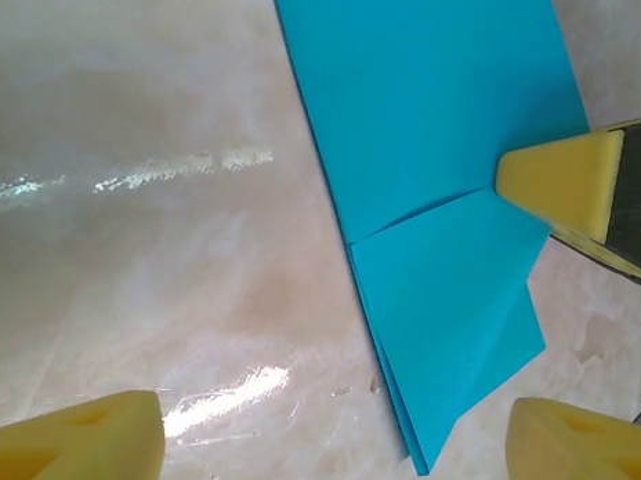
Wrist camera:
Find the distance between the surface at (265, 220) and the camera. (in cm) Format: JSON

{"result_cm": 15.9}

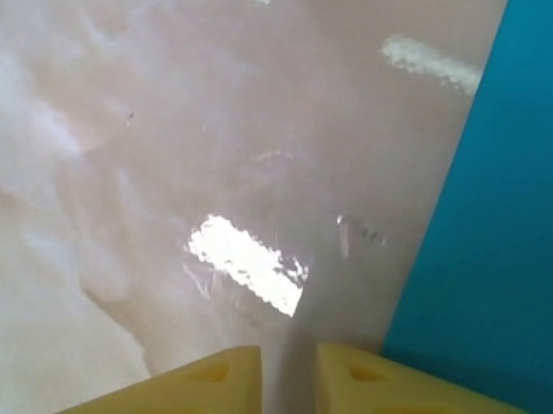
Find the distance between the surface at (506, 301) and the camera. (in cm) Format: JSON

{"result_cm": 8.2}

